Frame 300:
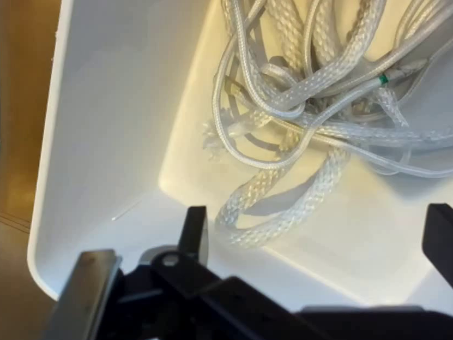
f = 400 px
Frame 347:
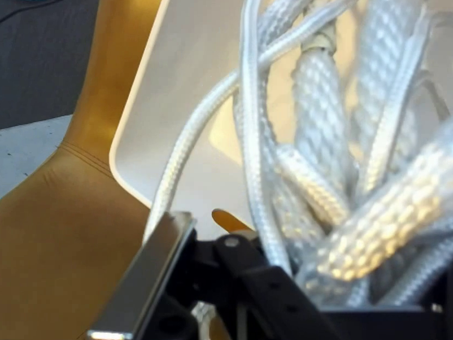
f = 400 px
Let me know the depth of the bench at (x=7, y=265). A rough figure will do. The bench at (x=7, y=265) has a depth from the camera of 41cm.
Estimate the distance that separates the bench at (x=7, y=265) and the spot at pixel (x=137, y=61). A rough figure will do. The 3D distance between the bench at (x=7, y=265) and the spot at pixel (x=137, y=61) comes to 27cm.
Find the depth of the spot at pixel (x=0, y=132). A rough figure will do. The range from the camera to the spot at pixel (x=0, y=132) is 81cm.
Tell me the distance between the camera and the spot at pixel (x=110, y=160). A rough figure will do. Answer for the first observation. Relative to the camera, the spot at pixel (x=110, y=160) sits at a depth of 33cm.
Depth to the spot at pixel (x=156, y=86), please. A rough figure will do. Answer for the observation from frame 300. The depth at the spot at pixel (x=156, y=86) is 34cm.
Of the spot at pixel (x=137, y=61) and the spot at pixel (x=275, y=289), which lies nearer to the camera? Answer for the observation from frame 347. Between the spot at pixel (x=137, y=61) and the spot at pixel (x=275, y=289), the lens is nearest to the spot at pixel (x=275, y=289).
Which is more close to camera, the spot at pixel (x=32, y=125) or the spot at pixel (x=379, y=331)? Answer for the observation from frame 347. When the spot at pixel (x=32, y=125) and the spot at pixel (x=379, y=331) are compared by distance to the camera, the closer is the spot at pixel (x=379, y=331).
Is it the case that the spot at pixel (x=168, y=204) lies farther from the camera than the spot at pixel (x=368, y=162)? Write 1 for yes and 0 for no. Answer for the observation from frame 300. 1
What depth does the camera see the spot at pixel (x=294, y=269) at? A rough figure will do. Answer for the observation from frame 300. The range from the camera to the spot at pixel (x=294, y=269) is 38cm.
